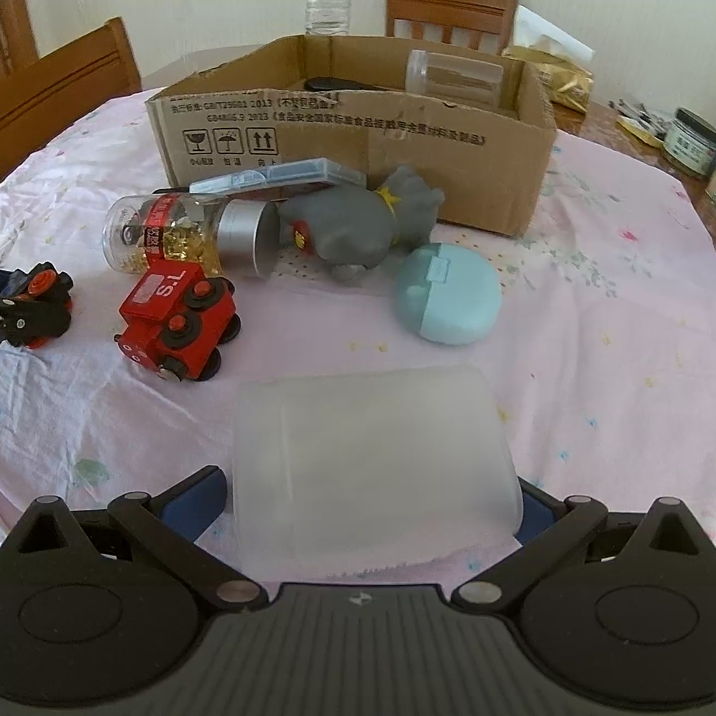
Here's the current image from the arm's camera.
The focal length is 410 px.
Question: Down or up in the picture: which way must the light-blue round case at (449,297) go to end up at the cardboard box at (216,123)?
(A) up
(B) down
Answer: (A)

Question: In this image, would the light-blue round case at (449,297) be right or left of the cardboard box at (216,123)?
(A) left
(B) right
Answer: (B)

Question: Fingers open to 8 centimeters. Is the light-blue round case at (449,297) narrow enough for them?
(A) Yes
(B) No
Answer: (A)

